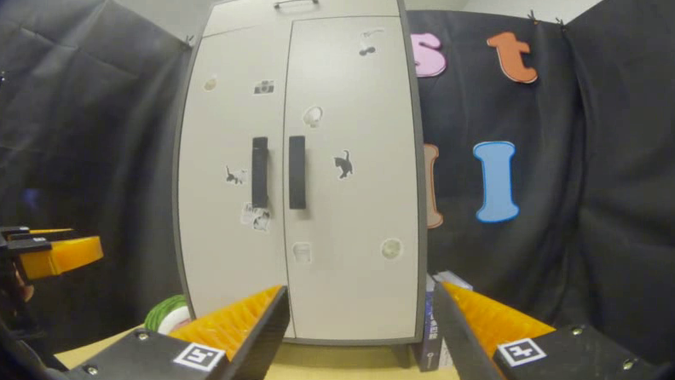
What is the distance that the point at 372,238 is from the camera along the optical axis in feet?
1.583

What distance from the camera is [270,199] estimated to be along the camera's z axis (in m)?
0.502

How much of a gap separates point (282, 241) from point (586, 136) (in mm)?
1175

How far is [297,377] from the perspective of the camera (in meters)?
0.475

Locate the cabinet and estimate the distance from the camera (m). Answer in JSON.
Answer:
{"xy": [306, 175], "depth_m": 0.498}

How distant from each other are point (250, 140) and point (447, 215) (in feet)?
2.239

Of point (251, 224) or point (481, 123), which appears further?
point (481, 123)

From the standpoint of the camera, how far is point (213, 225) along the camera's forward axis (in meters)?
0.512

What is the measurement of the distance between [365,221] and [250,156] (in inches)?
10.20

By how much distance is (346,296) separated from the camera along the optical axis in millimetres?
483

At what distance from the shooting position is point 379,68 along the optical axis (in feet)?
1.629

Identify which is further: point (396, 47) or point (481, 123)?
point (481, 123)

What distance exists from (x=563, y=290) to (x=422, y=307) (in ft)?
2.909

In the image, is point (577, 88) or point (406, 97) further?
point (577, 88)

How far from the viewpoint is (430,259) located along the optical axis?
87.3 centimetres

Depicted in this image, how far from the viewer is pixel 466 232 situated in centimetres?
85.2

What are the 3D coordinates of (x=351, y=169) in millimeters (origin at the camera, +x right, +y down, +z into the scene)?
(25, -43, 492)

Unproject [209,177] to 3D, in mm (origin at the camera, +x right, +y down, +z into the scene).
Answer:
(-263, -25, 515)

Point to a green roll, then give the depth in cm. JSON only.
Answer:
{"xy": [164, 310], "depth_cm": 50.8}
